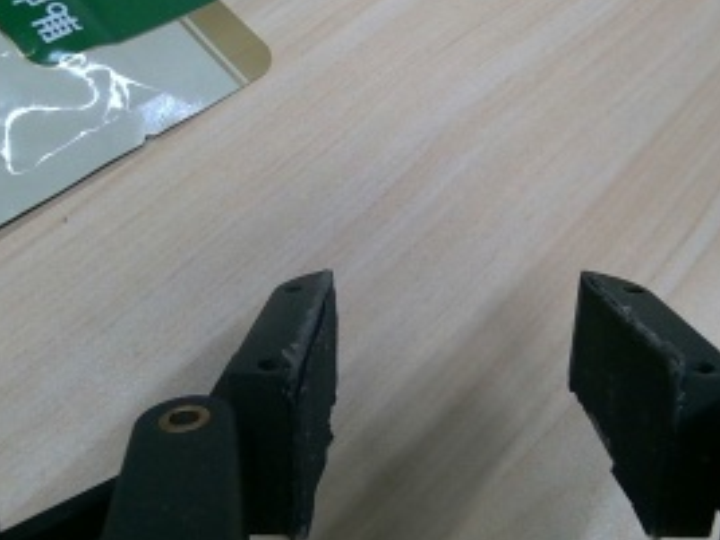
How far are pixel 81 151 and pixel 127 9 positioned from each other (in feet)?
0.14

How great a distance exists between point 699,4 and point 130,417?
0.19m

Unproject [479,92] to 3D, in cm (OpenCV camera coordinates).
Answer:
(3.2, -4.8, 15.6)

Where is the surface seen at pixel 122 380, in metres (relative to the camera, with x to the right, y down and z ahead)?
(-0.049, 0.023, 0.124)

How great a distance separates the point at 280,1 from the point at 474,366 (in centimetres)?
11.4

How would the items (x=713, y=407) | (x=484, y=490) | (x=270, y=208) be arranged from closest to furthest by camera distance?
(x=713, y=407), (x=484, y=490), (x=270, y=208)

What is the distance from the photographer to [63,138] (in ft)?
0.47

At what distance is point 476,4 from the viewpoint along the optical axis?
168mm

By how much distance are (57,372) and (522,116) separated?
4.93 inches

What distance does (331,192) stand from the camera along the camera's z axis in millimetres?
142

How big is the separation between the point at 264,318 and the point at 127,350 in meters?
0.05

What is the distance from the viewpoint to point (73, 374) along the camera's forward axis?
12.4 cm

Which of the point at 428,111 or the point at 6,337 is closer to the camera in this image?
the point at 6,337

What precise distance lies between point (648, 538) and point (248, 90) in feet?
0.46

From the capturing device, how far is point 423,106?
0.15 metres

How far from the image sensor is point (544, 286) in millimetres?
134

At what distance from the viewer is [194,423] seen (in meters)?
0.07

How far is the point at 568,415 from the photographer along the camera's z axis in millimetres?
123

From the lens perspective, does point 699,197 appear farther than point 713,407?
Yes

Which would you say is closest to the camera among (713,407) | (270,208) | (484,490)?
(713,407)

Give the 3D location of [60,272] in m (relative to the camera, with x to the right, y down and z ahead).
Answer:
(-0.065, 0.001, 0.132)

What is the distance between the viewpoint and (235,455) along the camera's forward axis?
0.206 ft

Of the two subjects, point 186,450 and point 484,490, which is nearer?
point 186,450
